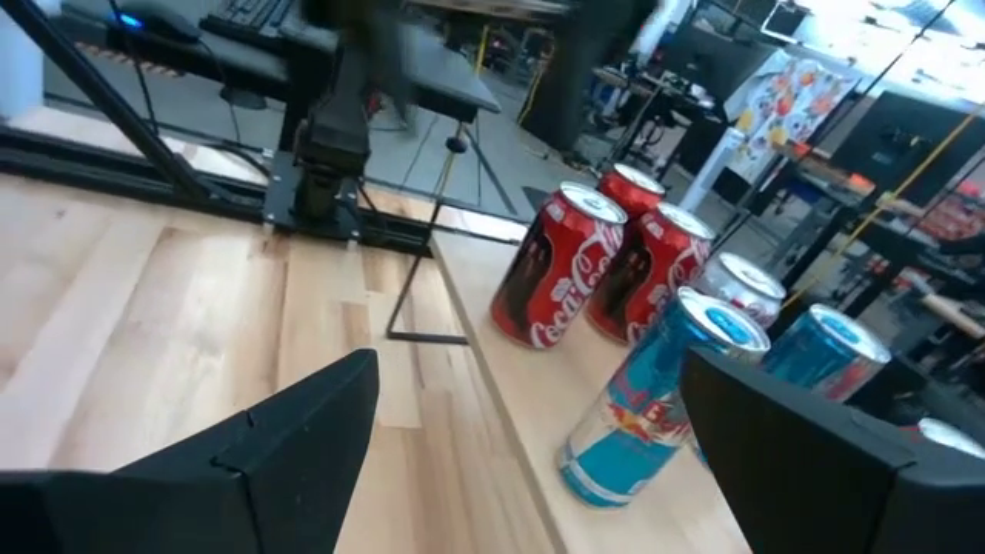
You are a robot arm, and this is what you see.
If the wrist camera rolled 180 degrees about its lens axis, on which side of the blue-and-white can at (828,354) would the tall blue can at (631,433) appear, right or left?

right

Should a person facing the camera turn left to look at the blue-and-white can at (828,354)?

yes

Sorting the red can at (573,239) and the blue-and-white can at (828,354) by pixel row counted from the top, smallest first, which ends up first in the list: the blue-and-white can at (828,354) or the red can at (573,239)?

the red can

